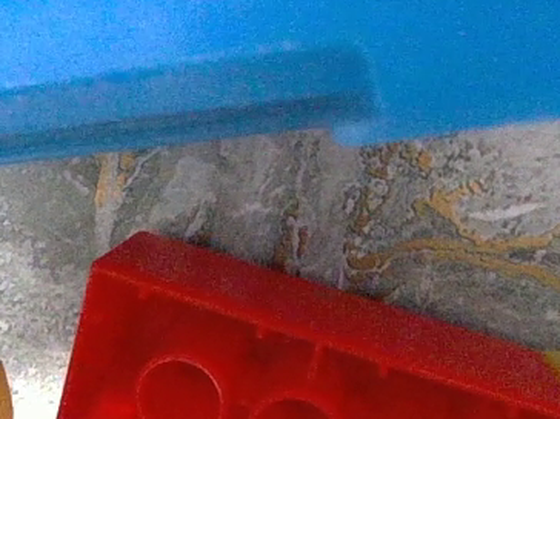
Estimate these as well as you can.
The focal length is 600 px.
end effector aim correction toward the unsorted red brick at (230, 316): Left by 0.5 centimeters, then up by 1.7 centimeters.
